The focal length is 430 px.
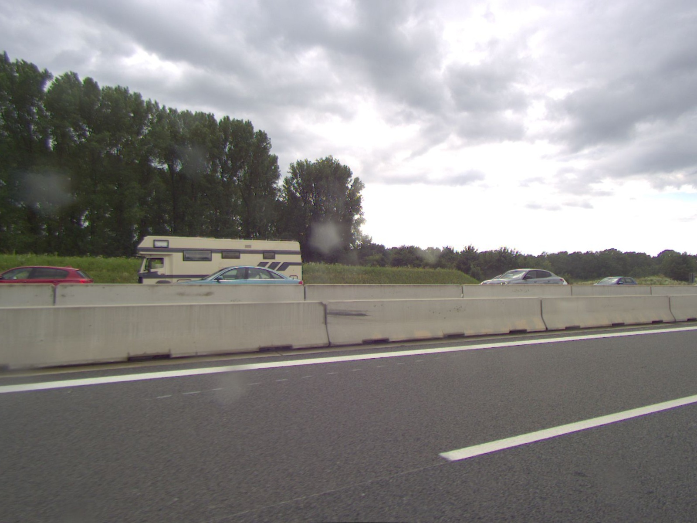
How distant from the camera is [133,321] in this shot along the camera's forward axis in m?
6.78

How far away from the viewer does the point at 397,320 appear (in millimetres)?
8921

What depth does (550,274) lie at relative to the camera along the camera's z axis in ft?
68.4

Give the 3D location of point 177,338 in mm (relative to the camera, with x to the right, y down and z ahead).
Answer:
(-2733, 1194, 6983)

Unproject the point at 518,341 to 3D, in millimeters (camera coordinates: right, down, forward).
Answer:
(3505, 1571, 8698)

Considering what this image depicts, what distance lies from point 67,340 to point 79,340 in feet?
0.50

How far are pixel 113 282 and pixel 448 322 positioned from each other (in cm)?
801

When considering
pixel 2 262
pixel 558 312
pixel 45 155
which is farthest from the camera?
pixel 45 155

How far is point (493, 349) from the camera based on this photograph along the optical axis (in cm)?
801

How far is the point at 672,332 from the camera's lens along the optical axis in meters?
10.2

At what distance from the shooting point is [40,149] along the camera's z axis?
79808mm

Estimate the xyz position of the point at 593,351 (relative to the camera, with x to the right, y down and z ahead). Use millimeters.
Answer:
(4472, 1585, 7651)

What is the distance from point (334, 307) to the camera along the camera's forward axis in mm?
8293

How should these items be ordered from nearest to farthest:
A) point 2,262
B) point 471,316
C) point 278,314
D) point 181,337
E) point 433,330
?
point 181,337 < point 278,314 < point 433,330 < point 471,316 < point 2,262

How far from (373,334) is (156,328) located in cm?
390

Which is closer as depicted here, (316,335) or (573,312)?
(316,335)

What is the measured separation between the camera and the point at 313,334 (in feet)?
26.2

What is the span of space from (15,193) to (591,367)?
97.3m

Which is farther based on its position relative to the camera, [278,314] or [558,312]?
[558,312]

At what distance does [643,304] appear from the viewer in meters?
13.0

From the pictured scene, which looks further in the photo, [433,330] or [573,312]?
[573,312]

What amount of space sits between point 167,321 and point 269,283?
5.38m

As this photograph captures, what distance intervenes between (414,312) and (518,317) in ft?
10.3
